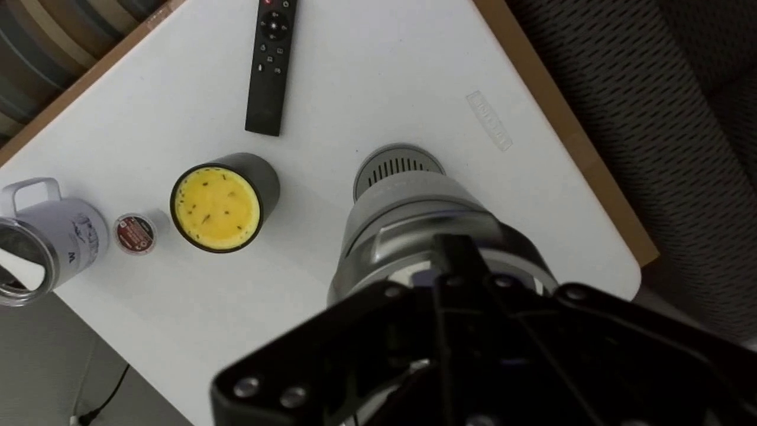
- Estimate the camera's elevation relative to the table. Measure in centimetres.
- 50.9 cm.
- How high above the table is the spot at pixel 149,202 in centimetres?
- 0.0 cm.
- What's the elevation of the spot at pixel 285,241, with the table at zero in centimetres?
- 0.0 cm.
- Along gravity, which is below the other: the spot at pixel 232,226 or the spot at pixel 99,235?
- The spot at pixel 99,235.
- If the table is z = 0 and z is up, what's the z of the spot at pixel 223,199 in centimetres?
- 9.6 cm.
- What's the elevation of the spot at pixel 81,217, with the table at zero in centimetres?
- 3.5 cm.
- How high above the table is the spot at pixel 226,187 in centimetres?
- 9.7 cm.
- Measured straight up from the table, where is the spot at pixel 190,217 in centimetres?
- 9.8 cm.
